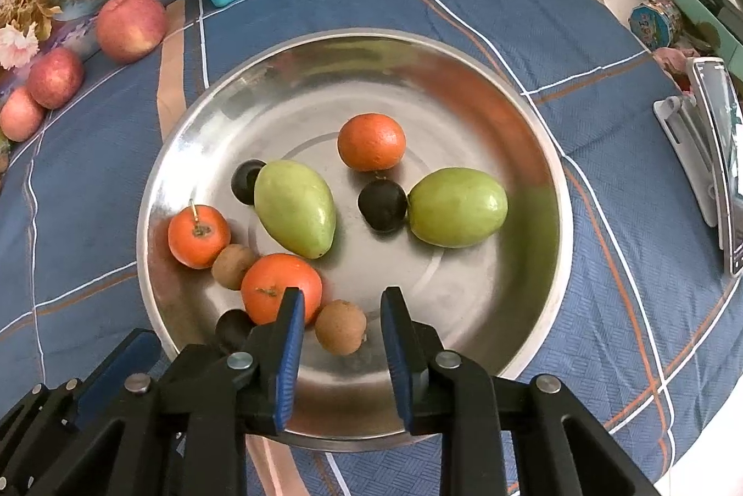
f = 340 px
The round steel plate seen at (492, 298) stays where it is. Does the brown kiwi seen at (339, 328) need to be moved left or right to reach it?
right
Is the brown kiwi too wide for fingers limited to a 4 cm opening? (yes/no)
No
